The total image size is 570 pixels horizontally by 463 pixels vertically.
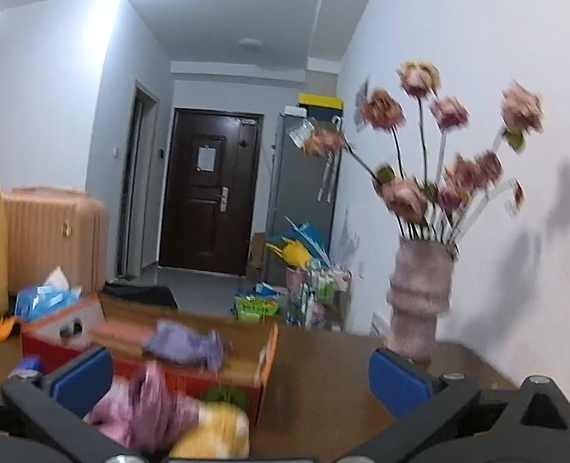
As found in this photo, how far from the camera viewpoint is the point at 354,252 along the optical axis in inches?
91.47

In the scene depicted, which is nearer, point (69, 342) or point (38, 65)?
point (69, 342)

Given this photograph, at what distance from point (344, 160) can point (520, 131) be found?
2.493 m

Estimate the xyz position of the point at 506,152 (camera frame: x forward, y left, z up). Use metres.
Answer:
(0.790, -0.509, 0.186)

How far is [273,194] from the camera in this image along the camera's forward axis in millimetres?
3288

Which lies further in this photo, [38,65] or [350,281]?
[38,65]

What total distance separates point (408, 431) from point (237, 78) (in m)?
5.046

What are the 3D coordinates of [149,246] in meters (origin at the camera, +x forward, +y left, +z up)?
(4.604, 1.635, -0.177)

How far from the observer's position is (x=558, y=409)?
6.7 centimetres

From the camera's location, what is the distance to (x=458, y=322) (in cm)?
94.7

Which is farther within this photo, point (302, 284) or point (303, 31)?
point (303, 31)

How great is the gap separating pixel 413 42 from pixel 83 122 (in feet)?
7.850

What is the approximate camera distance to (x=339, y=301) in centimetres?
232.2

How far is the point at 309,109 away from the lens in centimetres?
329.3

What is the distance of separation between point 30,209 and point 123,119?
2.954m

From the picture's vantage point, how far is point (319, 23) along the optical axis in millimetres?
2943

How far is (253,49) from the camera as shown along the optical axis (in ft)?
13.198

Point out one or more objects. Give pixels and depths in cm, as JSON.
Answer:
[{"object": "red box", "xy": [189, 379], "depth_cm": 40.7}]
